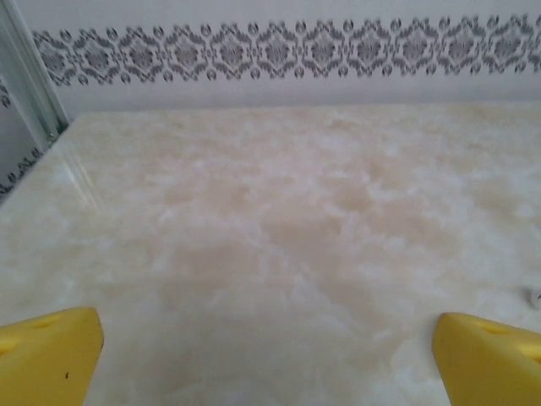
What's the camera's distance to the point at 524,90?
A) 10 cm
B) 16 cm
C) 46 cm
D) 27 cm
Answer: C
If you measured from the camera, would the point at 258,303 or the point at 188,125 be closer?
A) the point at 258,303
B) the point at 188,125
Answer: A
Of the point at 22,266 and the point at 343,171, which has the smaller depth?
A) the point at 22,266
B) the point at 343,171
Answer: A
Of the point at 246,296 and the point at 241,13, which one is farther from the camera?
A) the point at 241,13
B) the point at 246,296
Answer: A
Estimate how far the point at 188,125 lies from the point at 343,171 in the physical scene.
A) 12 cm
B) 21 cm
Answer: B
